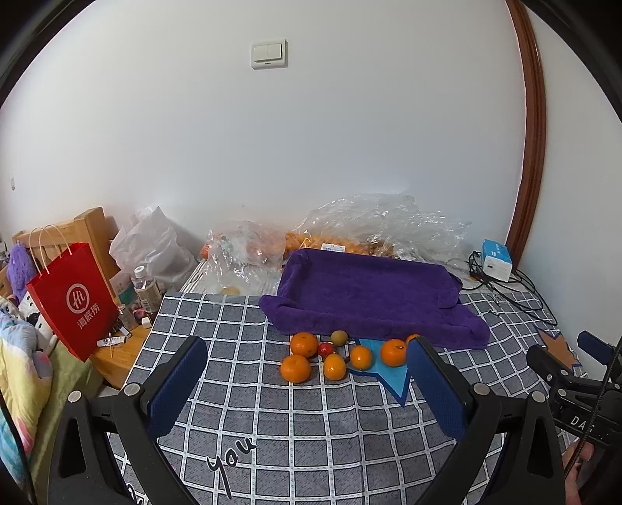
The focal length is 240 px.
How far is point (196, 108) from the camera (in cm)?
48.2
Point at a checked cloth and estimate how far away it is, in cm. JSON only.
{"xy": [311, 435], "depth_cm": 22.8}
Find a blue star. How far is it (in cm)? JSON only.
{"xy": [389, 375], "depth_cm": 30.5}
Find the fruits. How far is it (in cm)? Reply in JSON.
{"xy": [334, 356], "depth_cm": 31.0}
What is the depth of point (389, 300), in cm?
44.0
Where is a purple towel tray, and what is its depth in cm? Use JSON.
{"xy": [373, 291], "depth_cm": 46.2}
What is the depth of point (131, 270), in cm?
52.7
